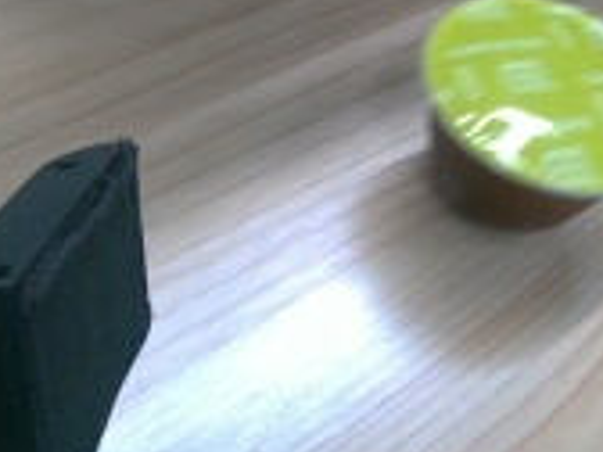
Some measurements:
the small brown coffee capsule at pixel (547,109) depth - 150 mm
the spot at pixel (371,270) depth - 167 mm
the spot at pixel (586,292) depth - 172 mm
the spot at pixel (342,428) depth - 148 mm
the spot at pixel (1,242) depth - 78 mm
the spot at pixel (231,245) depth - 166 mm
